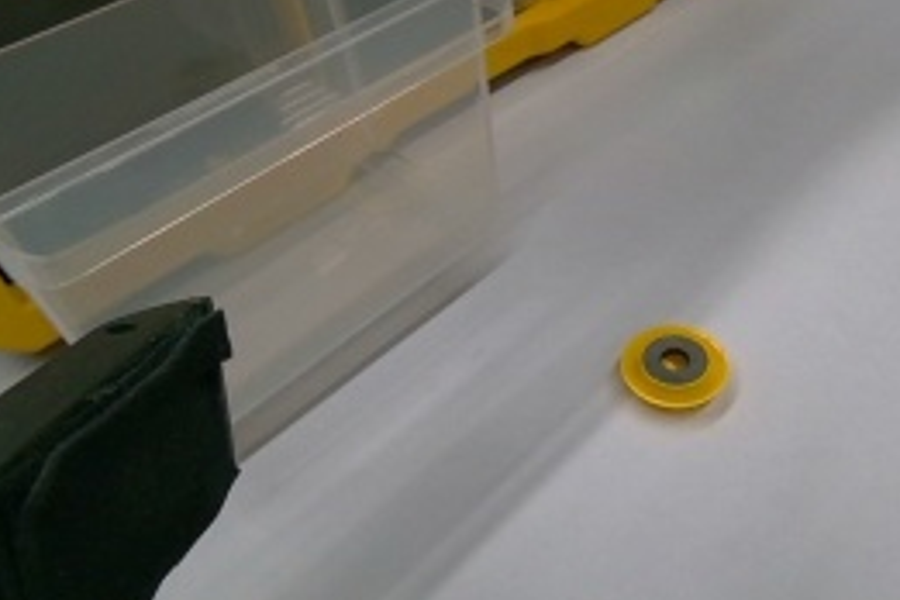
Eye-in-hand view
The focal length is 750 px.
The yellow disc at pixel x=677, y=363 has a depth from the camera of 21.1 centimeters.
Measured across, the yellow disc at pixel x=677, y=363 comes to 2.9 centimeters.
